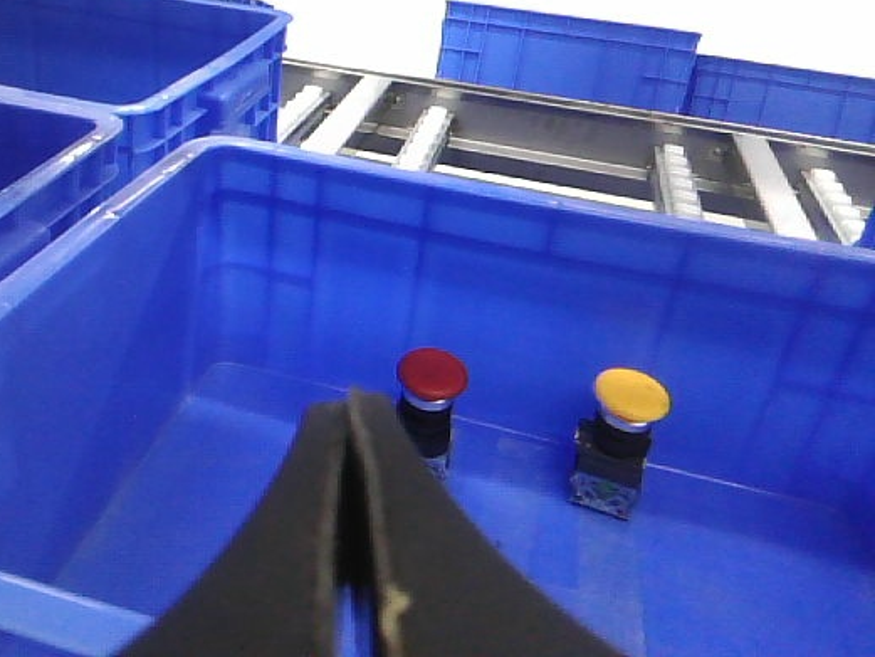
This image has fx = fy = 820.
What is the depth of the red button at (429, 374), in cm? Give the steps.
True size ≈ 3.6 cm
Edges: (398, 374), (467, 374)
Size in pixels = 467 - 398 = 69 px
Depth = focal length · true size / size in pixels = 820 · 3.6 / 69 = 42.8 cm
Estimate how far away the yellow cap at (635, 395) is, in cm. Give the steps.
True size ≈ 3.7 cm
Edges: (597, 395), (669, 395)
Size in pixels = 669 - 597 = 72 px
Depth = focal length · true size / size in pixels = 820 · 3.7 / 72 = 42.1 cm
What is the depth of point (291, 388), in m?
0.519
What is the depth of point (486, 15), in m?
1.257
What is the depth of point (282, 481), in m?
0.091
